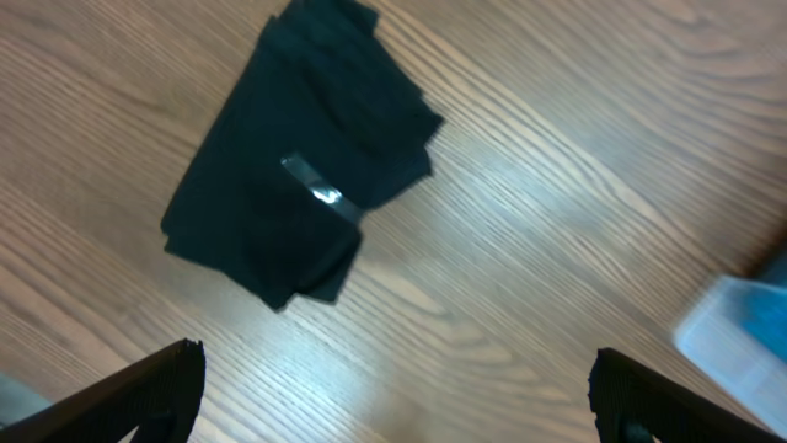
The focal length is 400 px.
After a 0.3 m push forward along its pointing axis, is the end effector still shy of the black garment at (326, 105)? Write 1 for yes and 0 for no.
0
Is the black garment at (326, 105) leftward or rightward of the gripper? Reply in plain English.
Relative to my fingers, the black garment at (326, 105) is on my left.
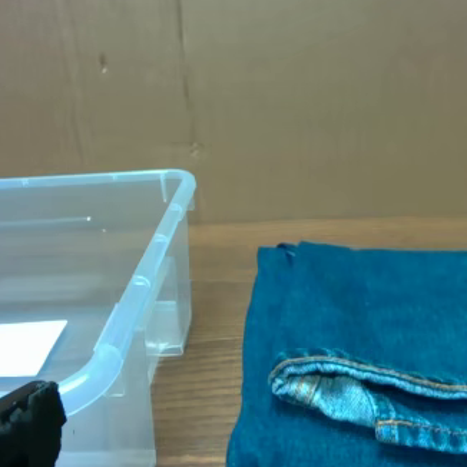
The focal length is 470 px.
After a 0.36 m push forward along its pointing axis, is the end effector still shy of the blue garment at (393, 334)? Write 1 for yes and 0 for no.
0
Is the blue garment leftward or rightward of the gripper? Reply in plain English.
Relative to my fingers, the blue garment is on my right.
